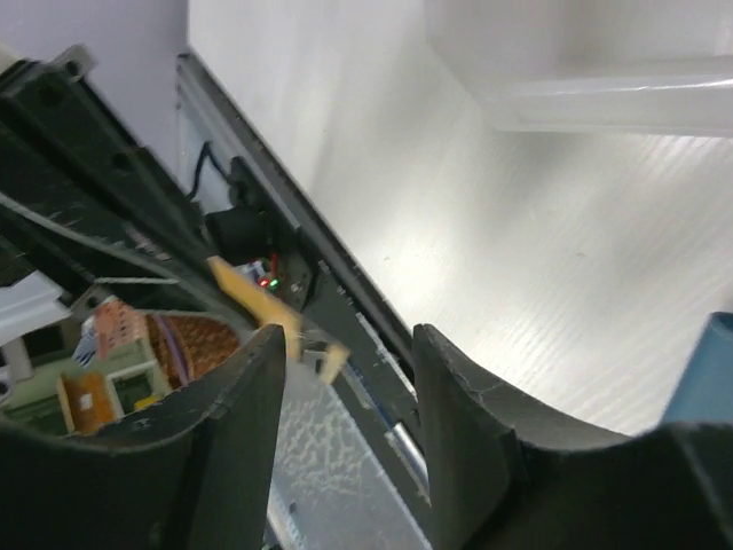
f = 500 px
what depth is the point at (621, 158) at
228 mm
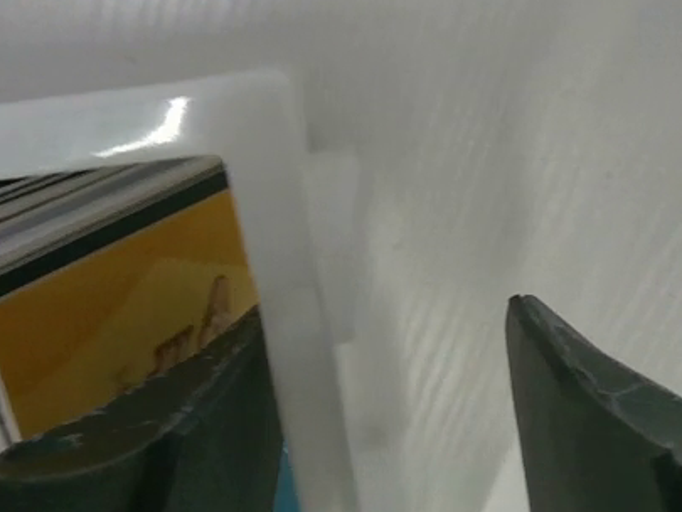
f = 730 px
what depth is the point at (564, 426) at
94 mm
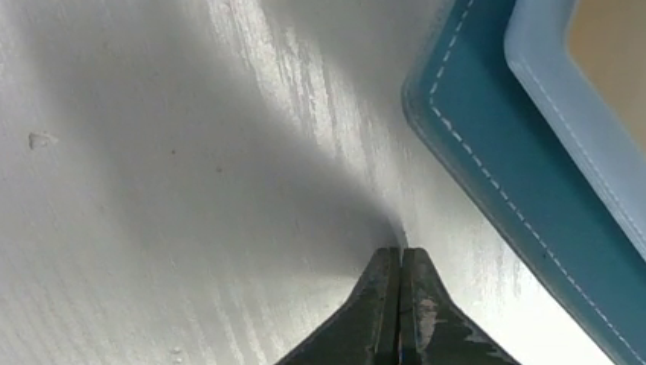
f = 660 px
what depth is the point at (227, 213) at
132 mm
